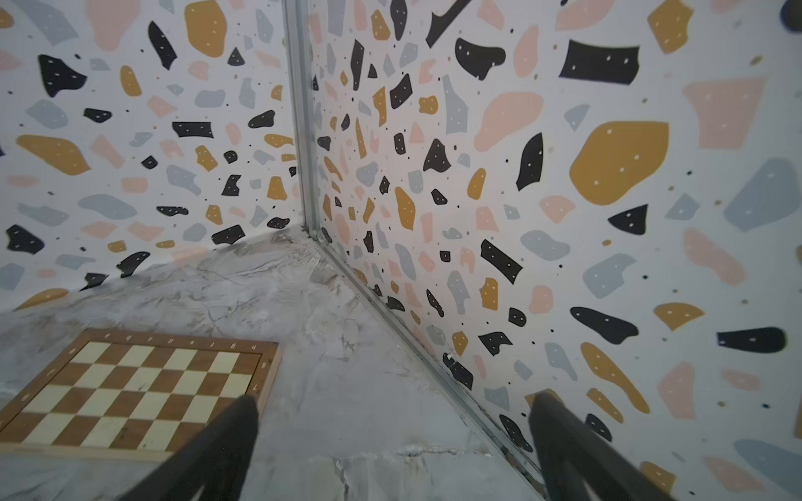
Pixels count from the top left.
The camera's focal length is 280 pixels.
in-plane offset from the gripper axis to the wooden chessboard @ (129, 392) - Left: 28.8 centimetres; down: 17.6 centimetres.
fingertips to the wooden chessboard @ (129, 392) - 36.6 centimetres.
